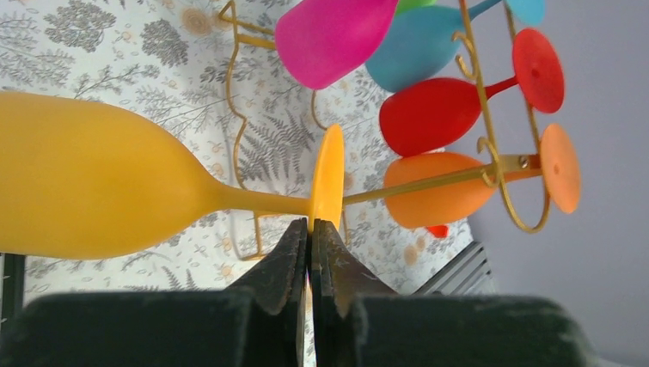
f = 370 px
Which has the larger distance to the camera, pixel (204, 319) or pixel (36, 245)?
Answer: pixel (36, 245)
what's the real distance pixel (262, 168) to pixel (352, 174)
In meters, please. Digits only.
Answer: 0.177
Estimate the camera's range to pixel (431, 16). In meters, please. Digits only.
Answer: 0.378
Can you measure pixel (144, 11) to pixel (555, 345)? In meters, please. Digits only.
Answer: 0.536
